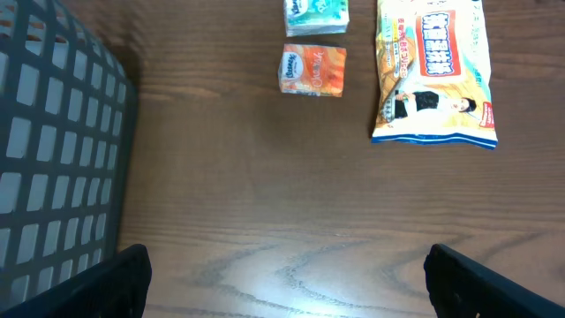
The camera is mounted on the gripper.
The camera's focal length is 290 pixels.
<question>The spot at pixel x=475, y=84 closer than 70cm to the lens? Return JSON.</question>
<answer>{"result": true}</answer>
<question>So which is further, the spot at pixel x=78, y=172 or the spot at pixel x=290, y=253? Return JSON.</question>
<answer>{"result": "spot at pixel x=290, y=253"}</answer>
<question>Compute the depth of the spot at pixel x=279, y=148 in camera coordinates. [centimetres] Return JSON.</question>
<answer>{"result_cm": 34.6}</answer>
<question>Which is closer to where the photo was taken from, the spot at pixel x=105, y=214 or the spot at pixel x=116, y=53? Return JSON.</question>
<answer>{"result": "spot at pixel x=105, y=214"}</answer>
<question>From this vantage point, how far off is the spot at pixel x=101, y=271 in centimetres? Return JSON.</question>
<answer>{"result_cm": 7.5}</answer>
